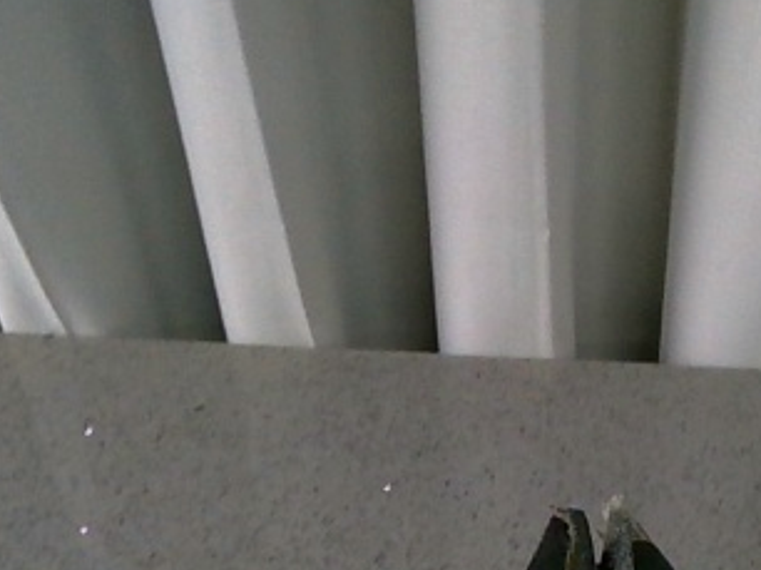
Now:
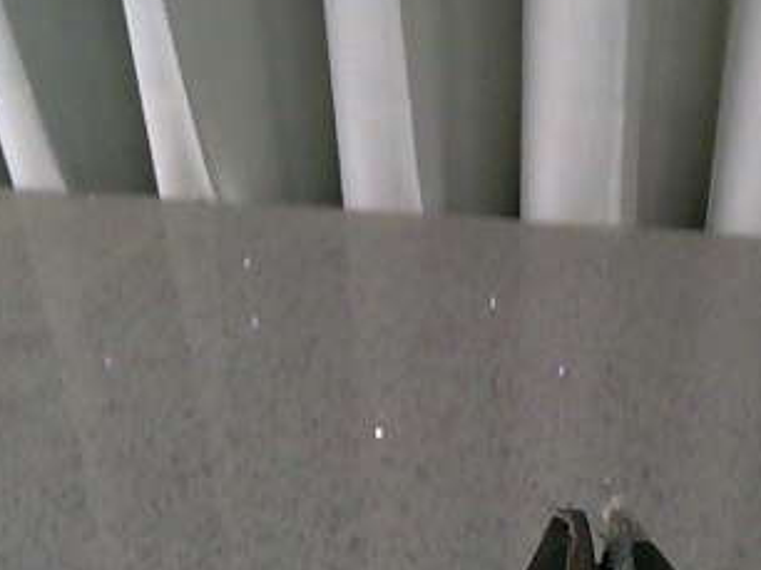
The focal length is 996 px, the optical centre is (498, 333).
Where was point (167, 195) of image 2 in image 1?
[11, 328]
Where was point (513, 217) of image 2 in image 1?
[425, 348]
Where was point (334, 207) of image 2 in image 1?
[209, 340]
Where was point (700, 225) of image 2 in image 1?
[651, 354]
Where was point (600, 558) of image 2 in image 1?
on the gripper
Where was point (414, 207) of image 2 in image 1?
[302, 338]
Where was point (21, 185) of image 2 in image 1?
out of view
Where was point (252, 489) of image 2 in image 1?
out of view
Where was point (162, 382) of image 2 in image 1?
out of view
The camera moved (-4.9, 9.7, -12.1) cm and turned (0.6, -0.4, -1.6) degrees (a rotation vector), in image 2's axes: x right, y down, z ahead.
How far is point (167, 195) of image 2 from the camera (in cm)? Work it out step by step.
In image 1: (11, 328)
Lens distortion: small
Corrected for the turn = (11, 328) rotated by (-0.6, 0.4, 1.6) degrees = (20, 325)
Shift in x = 20 − 167 = -147 px
Pixels from centre = 20 − 498 = -478 px
Depth = (focal length × move right − pixels from centre × move ahead) ÷ shift = (996 × (-4.9) − (-478) × (-12.1)) ÷ (-147) = (-4880.4 − 5783.8) ÷ (-147) = -10664.2 ÷ (-147) = 72.5 cm
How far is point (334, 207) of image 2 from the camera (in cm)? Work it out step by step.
In image 1: (209, 340)
Lens distortion: small
Corrected for the turn = (209, 340) rotated by (-0.6, 0.4, 1.6) degrees = (216, 342)
Shift in y = 342 − 207 = 135 px
Pixels from centre = 342 − 333 = 9 px
Depth = (focal length × move down − pixels from centre × move ahead) ÷ shift = (996 × 9.7 − 9 × (-12.1)) ÷ 135 = (9661.2 − (-108.9)) ÷ 135 = 9770.1 ÷ 135 = 72.4 cm
